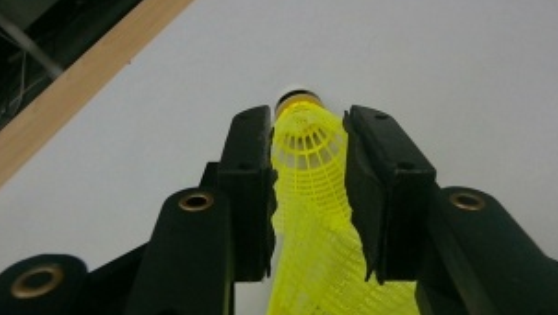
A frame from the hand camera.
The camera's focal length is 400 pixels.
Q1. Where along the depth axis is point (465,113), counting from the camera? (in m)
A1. Depth: 0.203 m.

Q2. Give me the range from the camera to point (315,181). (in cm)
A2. It's about 18.6 cm away.

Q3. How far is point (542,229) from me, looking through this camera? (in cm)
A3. About 16.3 cm.

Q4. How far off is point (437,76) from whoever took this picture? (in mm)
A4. I'd estimate 221 mm.

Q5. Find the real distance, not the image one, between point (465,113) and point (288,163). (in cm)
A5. 9.5 cm or so.

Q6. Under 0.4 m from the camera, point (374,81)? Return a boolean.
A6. true

